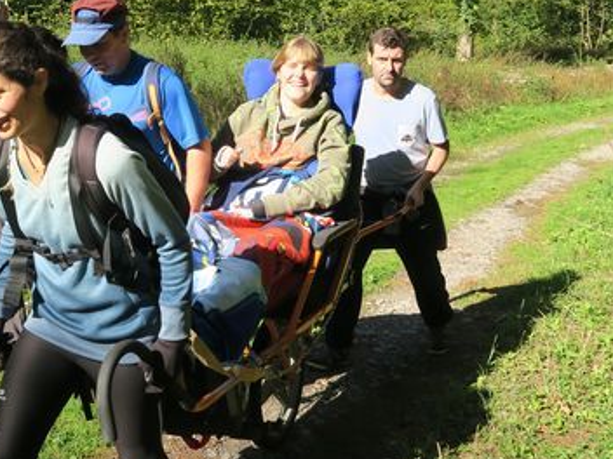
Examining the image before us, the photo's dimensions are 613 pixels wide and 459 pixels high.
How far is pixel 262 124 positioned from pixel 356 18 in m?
20.5

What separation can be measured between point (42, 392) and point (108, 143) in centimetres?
92

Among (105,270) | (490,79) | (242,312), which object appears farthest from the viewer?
(490,79)

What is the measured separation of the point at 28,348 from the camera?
2.69 m

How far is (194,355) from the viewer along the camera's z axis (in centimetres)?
282

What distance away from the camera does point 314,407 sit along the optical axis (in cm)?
464

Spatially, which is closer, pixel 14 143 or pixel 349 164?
pixel 14 143

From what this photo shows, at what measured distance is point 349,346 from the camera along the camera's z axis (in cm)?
522

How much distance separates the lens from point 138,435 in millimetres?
2718

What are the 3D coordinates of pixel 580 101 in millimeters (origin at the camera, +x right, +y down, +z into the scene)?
(7605, -3594, 22602)

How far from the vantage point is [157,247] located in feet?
8.35

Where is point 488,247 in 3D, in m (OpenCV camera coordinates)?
(1.80, 0.18, 8.06)

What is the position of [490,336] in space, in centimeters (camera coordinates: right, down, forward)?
(129, 75, 572)

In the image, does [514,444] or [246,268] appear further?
[514,444]

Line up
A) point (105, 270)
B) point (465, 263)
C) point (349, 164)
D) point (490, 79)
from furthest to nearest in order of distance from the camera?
point (490, 79), point (465, 263), point (349, 164), point (105, 270)

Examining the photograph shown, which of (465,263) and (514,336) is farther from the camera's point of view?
(465,263)

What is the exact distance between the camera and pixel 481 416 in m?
4.53

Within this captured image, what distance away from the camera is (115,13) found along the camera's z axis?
12.0 feet

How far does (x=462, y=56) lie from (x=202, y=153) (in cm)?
2916

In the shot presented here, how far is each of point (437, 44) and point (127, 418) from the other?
102 ft

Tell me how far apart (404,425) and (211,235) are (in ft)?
5.43

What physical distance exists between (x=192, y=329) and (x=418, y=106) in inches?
107

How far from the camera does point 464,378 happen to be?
16.5 feet
